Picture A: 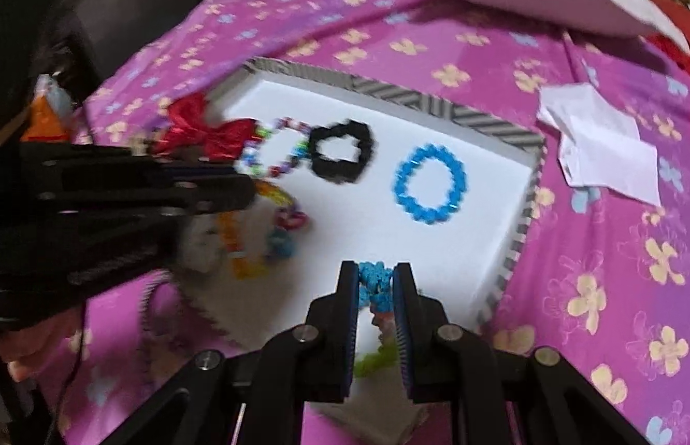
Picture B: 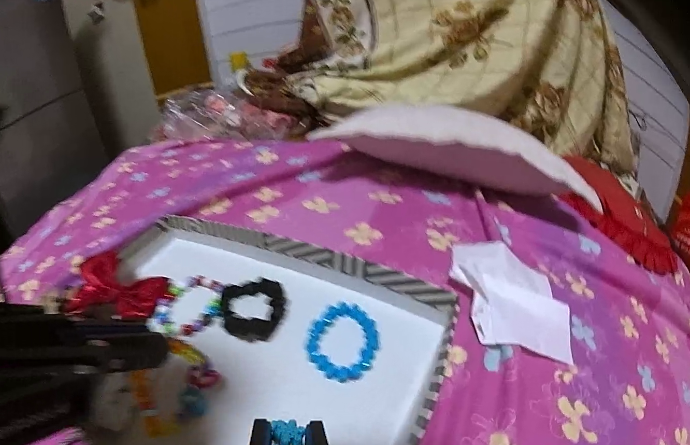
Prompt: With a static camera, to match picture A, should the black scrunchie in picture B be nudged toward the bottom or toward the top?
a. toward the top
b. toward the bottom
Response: a

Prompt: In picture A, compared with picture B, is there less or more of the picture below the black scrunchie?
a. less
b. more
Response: b

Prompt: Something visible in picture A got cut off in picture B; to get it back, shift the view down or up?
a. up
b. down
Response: b

